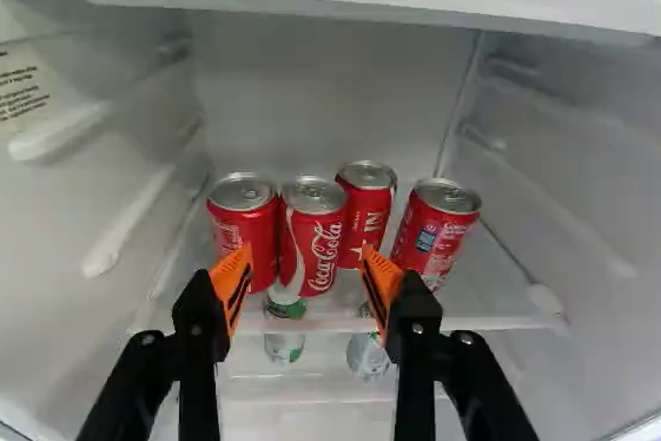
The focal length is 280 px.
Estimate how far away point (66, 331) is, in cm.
16.5
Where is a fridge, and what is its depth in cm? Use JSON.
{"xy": [116, 61], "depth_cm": 20.1}
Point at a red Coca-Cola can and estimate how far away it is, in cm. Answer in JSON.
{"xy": [242, 202], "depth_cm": 22.9}
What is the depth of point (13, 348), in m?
0.132
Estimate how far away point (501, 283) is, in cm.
32.6
